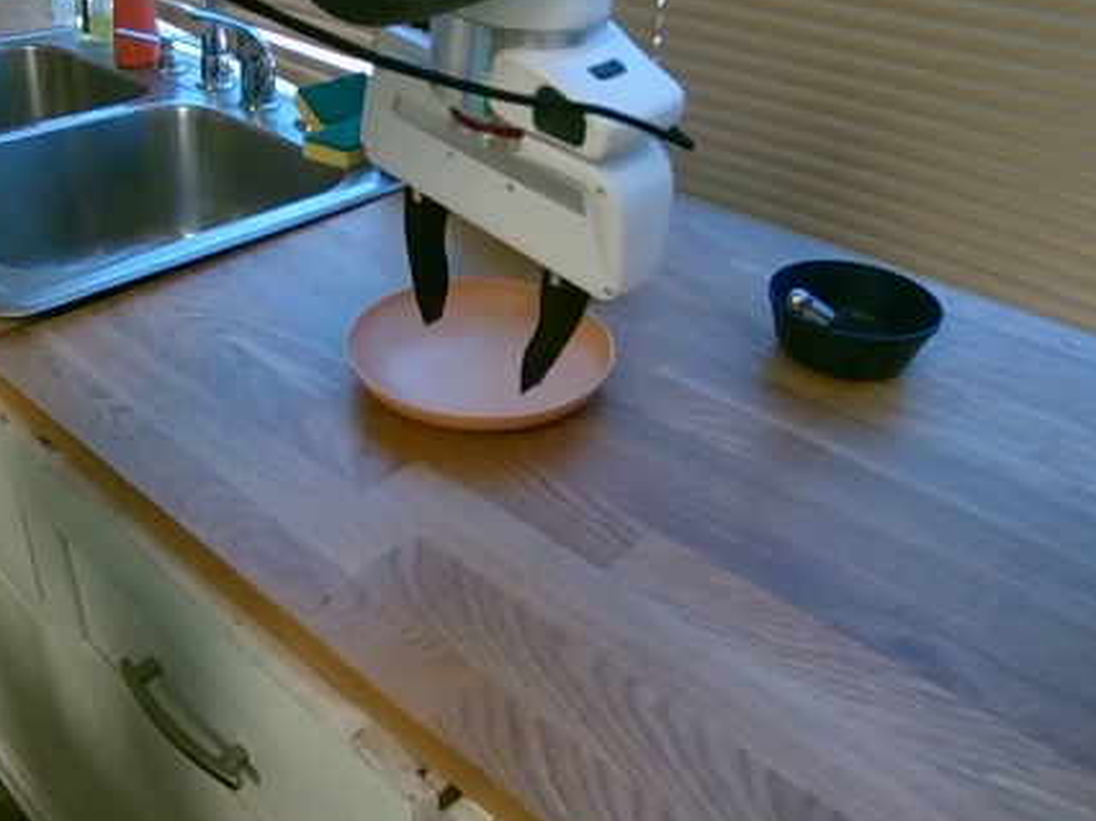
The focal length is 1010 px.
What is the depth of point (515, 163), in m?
0.525
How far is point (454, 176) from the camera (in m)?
0.560
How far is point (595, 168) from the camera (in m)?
0.473
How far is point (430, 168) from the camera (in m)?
0.571
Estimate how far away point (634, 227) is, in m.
0.480
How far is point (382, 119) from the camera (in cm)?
58.6
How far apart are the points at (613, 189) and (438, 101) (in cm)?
12.4
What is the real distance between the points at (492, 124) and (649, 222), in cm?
9.3
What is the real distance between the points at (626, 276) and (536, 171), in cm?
7.2
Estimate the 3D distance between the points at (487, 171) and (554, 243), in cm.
5.4
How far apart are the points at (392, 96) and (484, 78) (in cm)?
10.3
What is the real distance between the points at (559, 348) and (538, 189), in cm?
10.8
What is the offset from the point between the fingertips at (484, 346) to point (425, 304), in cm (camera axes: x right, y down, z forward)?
-3.7, -2.6, 1.0
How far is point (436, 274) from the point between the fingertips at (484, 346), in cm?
5.4
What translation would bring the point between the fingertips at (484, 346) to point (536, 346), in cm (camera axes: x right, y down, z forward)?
2.6, 0.1, -5.2
